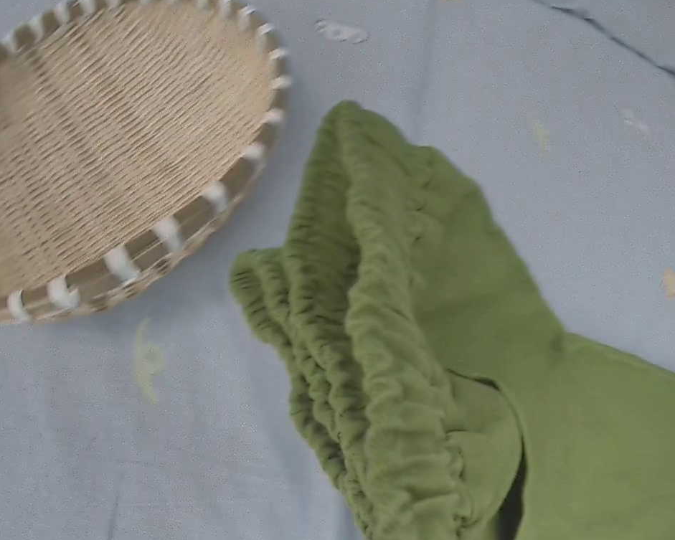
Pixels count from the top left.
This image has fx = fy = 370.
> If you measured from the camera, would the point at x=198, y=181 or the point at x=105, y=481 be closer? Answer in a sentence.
The nearer one is the point at x=105, y=481.
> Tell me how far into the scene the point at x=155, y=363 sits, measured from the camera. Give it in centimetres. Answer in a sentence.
I'd estimate 23 cm.
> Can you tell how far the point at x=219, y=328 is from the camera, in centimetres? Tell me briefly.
Somewhere near 24 cm.
